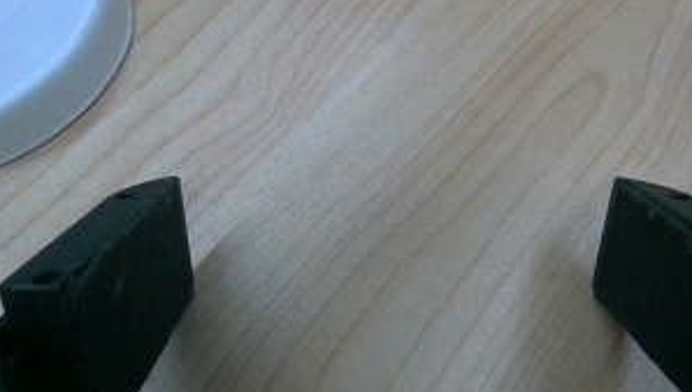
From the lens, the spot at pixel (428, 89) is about 120 millimeters away.
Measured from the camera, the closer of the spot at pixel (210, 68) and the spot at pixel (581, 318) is the spot at pixel (581, 318).
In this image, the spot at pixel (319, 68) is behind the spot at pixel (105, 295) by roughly 61 millimeters.
